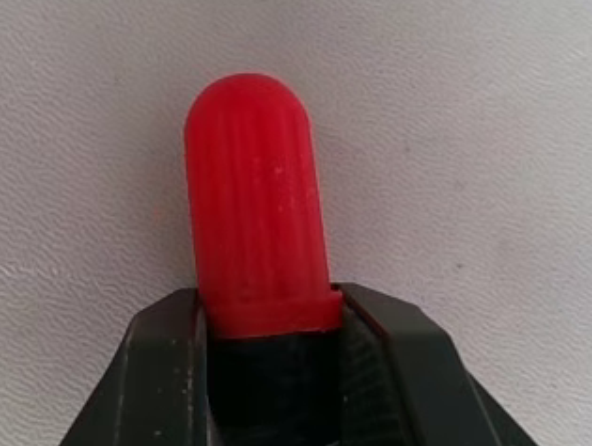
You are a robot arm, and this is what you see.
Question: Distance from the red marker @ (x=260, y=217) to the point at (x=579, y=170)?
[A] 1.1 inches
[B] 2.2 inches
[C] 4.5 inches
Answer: [B]

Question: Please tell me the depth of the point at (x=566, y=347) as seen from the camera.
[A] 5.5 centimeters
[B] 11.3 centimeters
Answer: [B]

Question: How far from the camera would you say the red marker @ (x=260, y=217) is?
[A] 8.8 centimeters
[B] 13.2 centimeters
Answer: [A]

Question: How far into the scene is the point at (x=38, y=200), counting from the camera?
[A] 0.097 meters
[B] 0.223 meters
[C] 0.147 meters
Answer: [A]

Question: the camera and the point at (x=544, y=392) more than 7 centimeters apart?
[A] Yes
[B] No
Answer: [A]

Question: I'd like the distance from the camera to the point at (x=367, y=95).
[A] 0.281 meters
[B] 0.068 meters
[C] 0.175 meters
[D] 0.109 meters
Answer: [D]

